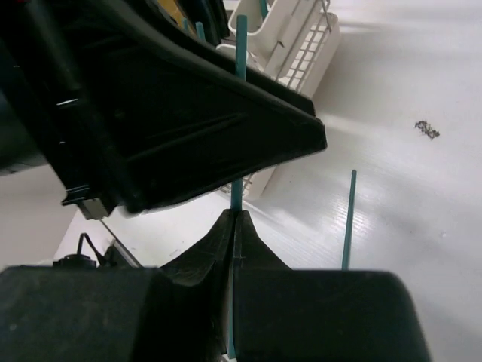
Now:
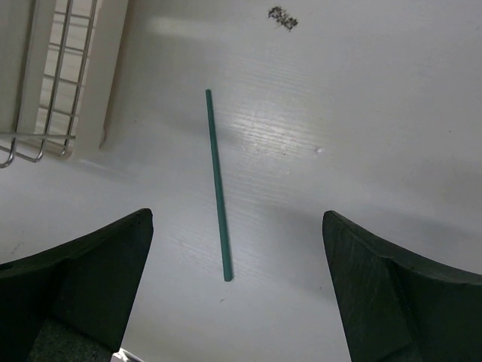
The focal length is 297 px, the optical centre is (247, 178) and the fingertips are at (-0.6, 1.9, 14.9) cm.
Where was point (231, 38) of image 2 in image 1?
[381, 137]
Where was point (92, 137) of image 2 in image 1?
[260, 186]
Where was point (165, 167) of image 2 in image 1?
[305, 219]
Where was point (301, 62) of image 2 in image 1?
[438, 163]
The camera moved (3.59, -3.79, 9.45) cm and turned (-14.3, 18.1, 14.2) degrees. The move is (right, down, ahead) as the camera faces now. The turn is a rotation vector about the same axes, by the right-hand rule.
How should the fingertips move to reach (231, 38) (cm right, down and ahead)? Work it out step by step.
In image 1: (381, 137)
Lens distortion: small
Without the rotation = (381, 137) rotated by (14.3, -18.1, -14.2) degrees = (263, 43)
Shift in x = 263 - 231 = 32 px
Pixels from centre = 263 - 247 = 16 px
Depth = (focal length * move right - pixels from centre * move ahead) / shift = (297 * 3.59 - 16 * 9.45) / 32 = (1066.23 - 151.2) / 32 = 915.03 / 32 = 28.6 cm
Right of the camera ≈ -1.6 cm
Down from the camera ≈ -13.7 cm
From the fingertips = (right, down, depth) - fingertips = (-1.6, -13.7, 28.6) - (-0.6, 1.9, 14.9) = (-1.0, -15.6, 13.7) cm
Is that point where the fingertips would close? no
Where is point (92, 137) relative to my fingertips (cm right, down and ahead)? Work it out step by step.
In image 1: (260, 186)
Lens distortion: small
Without the rotation = (260, 186) rotated by (14.3, -18.1, -14.2) degrees = (156, 118)
Shift in x = 156 - 92 = 64 px
Pixels from centre = 156 - 247 = -91 px
Depth = (focal length * move right - pixels from centre * move ahead) / shift = (297 * 3.59 - (-91) * 9.45) / 64 = (1066.23 - (-859.95)) / 64 = 1926.18 / 64 = 30.1 cm
Right of the camera ≈ -15.9 cm
Down from the camera ≈ -4.2 cm
From the fingertips = (right, down, depth) - fingertips = (-15.9, -4.2, 30.1) - (-0.6, 1.9, 14.9) = (-15.3, -6.1, 15.2) cm
Is that point where the fingertips would close? no
